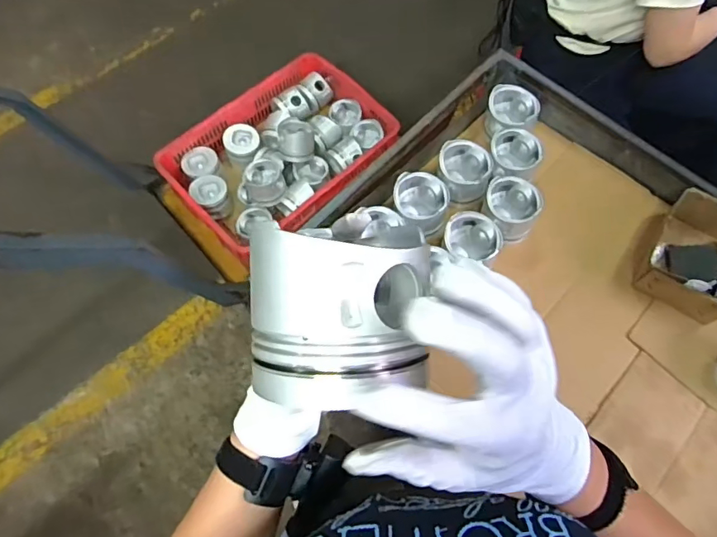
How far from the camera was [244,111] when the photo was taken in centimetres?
149.5

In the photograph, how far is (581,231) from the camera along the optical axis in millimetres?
989

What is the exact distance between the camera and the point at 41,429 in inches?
57.52

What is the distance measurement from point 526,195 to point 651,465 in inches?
19.84

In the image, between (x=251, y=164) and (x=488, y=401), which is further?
(x=251, y=164)

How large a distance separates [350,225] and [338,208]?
60.8 cm

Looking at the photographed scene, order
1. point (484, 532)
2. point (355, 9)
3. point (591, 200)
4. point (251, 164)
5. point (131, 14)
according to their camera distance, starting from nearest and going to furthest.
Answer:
point (484, 532) → point (591, 200) → point (251, 164) → point (131, 14) → point (355, 9)

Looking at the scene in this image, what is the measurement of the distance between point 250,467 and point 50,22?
94.46 inches

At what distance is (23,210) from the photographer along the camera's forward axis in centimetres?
168.1

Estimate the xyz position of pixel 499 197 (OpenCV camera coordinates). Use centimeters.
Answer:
(27.5, -13.7, 94.7)

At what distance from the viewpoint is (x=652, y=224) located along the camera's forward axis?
90.2 centimetres

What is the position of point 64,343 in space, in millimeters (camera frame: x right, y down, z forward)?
(-899, 230, 1614)

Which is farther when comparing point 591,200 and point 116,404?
point 116,404

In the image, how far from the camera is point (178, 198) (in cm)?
151.4

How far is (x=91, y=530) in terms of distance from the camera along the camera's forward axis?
1.36 meters

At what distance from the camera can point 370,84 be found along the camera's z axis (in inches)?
98.87

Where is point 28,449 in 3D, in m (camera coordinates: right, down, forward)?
(-0.900, 0.496, 1.445)

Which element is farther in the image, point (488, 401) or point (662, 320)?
point (662, 320)

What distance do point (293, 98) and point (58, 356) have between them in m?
1.07

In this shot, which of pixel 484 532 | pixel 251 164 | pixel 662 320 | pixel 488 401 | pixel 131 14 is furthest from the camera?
pixel 131 14

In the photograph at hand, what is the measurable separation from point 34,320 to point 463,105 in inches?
56.30

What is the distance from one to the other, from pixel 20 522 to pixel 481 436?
5.171 feet

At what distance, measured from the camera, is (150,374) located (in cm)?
148.6
